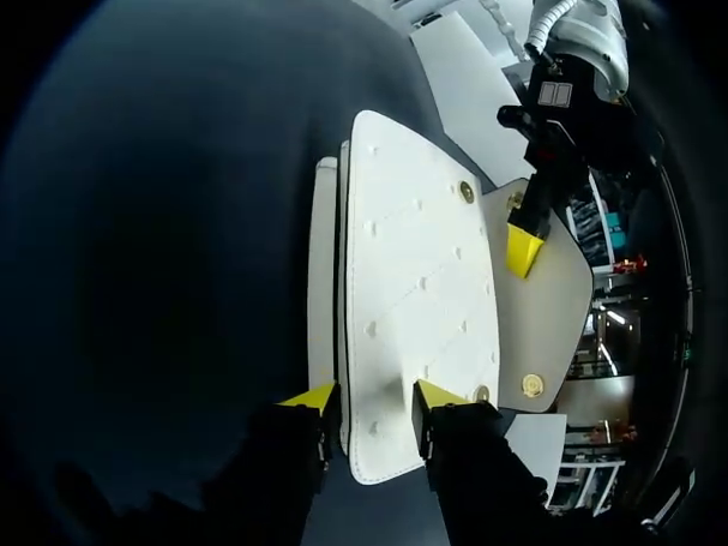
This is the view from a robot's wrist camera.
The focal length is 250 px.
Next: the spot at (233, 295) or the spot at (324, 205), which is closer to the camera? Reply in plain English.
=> That's the spot at (233, 295).
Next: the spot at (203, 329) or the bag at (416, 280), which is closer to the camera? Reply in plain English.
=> That's the spot at (203, 329).
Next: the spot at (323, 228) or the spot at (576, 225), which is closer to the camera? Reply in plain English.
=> That's the spot at (323, 228).
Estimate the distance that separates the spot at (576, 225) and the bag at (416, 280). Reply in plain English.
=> Roughly 101.4 inches in a straight line.
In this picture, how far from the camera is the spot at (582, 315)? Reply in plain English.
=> Looks like 4.8 inches.
